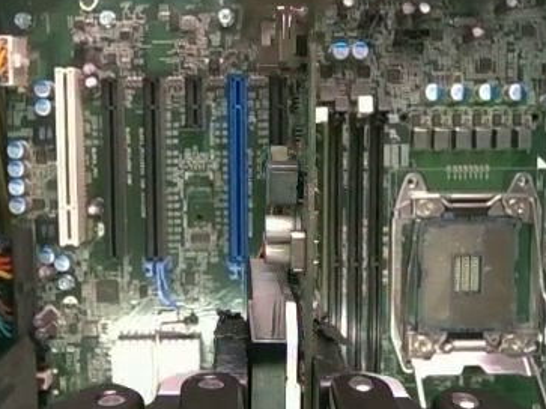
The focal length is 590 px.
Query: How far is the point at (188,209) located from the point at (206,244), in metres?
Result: about 0.020m
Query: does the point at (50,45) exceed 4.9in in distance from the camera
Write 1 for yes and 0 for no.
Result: 1
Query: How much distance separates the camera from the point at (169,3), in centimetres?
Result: about 28.3cm
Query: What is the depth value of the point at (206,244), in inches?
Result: about 11.9in
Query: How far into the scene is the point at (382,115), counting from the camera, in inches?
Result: about 11.1in
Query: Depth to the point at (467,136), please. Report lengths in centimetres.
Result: about 29.3cm
